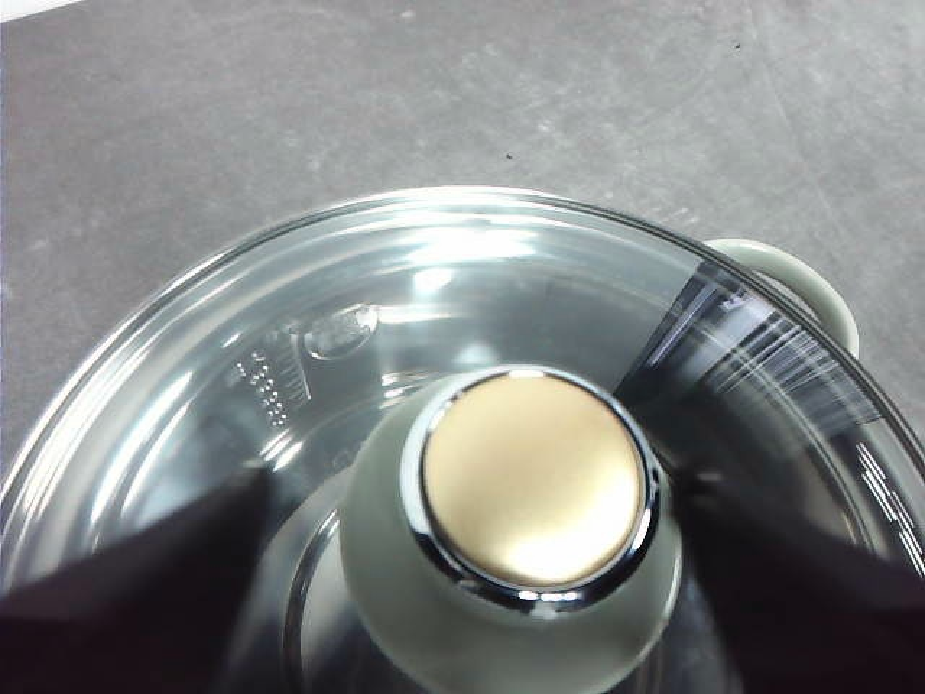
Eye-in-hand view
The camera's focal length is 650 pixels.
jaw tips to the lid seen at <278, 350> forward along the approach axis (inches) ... 3.0
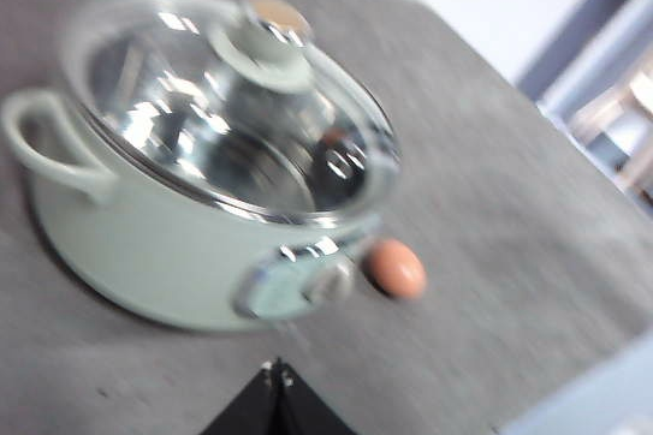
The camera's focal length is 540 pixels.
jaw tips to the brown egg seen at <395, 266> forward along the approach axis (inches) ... 13.8
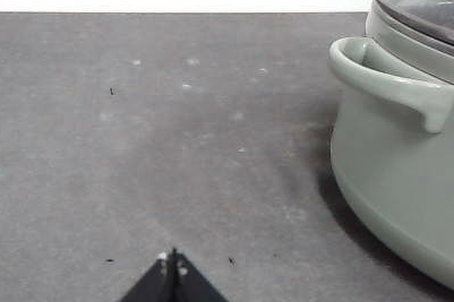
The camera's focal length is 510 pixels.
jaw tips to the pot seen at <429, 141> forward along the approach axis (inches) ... 4.9
